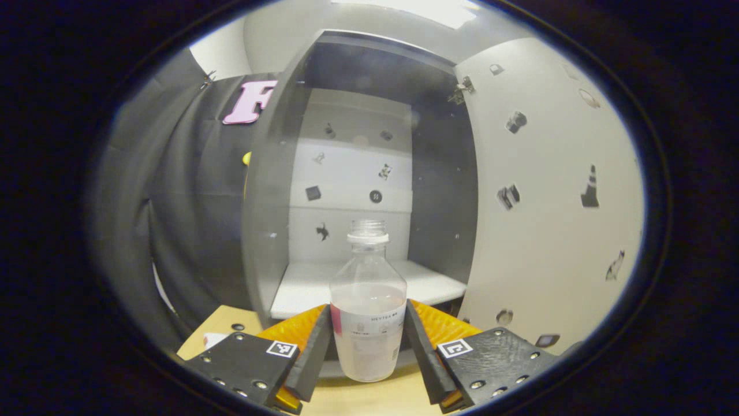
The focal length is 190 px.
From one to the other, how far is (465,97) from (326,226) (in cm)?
53.6

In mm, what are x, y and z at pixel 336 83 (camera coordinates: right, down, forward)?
(-104, -473, 457)

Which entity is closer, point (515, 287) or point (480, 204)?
point (515, 287)

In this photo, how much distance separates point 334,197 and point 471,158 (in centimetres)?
37.5

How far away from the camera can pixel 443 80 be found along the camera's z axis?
35.1cm

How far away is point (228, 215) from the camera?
1.859 feet

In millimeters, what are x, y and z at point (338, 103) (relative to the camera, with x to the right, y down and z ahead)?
(-103, -411, 515)

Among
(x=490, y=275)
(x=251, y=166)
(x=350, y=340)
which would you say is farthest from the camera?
(x=490, y=275)

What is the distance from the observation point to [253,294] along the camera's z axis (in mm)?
177

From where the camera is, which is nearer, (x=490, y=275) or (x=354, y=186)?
(x=490, y=275)

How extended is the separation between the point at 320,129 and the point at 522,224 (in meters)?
0.576

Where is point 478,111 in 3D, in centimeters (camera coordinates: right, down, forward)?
(23.3, -24.1, 28.3)

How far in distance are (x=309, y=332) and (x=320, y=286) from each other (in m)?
0.258

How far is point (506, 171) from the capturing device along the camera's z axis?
0.246 meters

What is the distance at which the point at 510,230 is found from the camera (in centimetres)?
23.7

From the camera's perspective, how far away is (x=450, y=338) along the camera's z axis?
0.243ft

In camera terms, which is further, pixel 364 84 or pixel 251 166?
pixel 364 84

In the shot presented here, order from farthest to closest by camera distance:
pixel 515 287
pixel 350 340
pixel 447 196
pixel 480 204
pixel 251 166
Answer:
pixel 447 196
pixel 480 204
pixel 515 287
pixel 251 166
pixel 350 340

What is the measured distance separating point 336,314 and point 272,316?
0.165 m

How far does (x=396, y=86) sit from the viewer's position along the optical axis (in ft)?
1.516

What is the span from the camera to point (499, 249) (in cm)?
25.3

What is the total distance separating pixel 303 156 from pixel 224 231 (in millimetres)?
467

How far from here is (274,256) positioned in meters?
0.291
